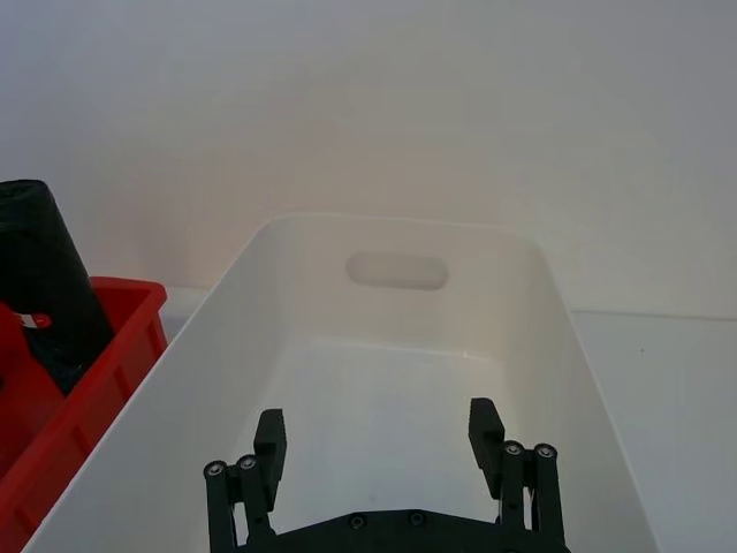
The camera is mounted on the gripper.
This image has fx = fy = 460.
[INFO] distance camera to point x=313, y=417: 0.316 metres.
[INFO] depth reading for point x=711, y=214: 0.362 metres.
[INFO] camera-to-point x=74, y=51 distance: 0.338 metres.
